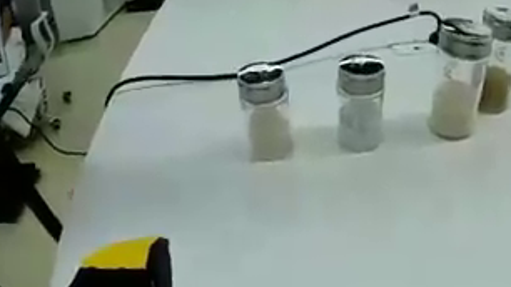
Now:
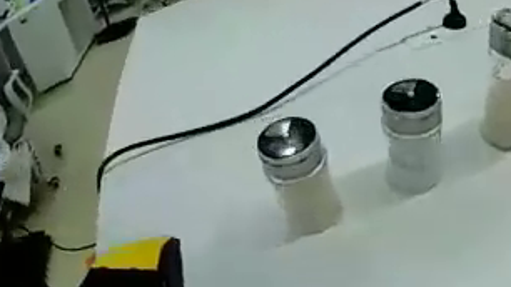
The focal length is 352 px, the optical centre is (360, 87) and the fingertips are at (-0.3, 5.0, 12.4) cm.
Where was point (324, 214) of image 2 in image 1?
[280, 147]
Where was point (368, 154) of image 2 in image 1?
[328, 118]
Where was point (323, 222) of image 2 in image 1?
[277, 154]
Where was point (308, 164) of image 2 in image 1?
[271, 93]
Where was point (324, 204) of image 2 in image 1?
[281, 138]
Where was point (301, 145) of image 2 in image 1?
[269, 78]
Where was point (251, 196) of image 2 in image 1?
[227, 131]
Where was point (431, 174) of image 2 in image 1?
[372, 137]
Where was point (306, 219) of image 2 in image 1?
[264, 148]
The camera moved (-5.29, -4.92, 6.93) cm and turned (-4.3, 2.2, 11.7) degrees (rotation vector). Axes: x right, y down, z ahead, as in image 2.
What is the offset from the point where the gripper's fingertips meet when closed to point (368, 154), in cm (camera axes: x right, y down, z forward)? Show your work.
Match in image 1: (328, 118)
Lens distortion: small
With the camera's turn undone = (328, 118) rotated by (4.3, -2.2, -11.7) degrees = (319, 99)
Parallax in y = 99 - 154 = -55 px
Pixels from centre = 99 - 87 = 12 px
Depth = (focal length * move down - pixels from centre * move ahead) / parallax = (352 * (-4.92) - 12 * 6.93) / (-55) = (-1731.84 - 83.16) / (-55) = -1815 / (-55) = 33.0 cm
Right of the camera = (x - centre x) * depth / focal length = (368 - 360) * 33.0 / 352 = 0.8 cm
Down from the camera = (y - centre y) * depth / focal length = (154 - 87) * 33.0 / 352 = 6.3 cm
From the fingertips = (right, down, depth) - fingertips = (0.8, 6.3, 33.0) - (-0.3, 5.0, 12.4) = (1.1, 1.3, 20.6) cm
If I closed now, would that point be between the fingertips? no
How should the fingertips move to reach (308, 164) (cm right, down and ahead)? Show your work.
Match in image 1: (271, 93)
Lens distortion: small
With the camera's turn undone = (271, 93) rotated by (4.3, -2.2, -11.7) degrees = (257, 86)
Parallax in y = 86 - 164 = -78 px
Pixels from centre = 86 - 87 = -1 px
Depth = (focal length * move down - pixels from centre * move ahead) / parallax = (352 * (-4.92) - (-1) * 6.93) / (-78) = (-1731.84 - (-6.93)) / (-78) = -1724.91 / (-78) = 22.1 cm
Right of the camera ~ -3.4 cm
Down from the camera ~ 5.0 cm
From the fingertips = (right, down, depth) - fingertips = (-3.4, 5.0, 22.1) - (-0.3, 5.0, 12.4) = (-3.1, 0.0, 9.7) cm
If I closed now, would that point be between the fingertips? no
